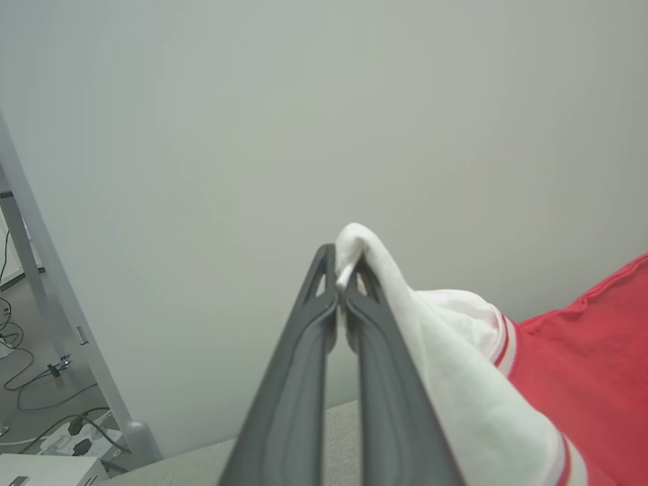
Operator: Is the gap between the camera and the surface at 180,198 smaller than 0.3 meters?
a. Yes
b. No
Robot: b
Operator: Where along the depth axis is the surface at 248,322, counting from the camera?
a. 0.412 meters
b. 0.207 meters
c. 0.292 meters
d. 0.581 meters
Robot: d
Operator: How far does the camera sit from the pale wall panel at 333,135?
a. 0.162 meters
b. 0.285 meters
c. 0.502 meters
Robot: c
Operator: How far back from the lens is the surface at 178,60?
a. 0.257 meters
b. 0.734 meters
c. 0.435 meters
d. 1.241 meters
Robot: c
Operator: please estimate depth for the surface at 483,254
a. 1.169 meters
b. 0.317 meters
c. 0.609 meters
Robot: c
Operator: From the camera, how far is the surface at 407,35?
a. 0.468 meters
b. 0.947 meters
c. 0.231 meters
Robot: a
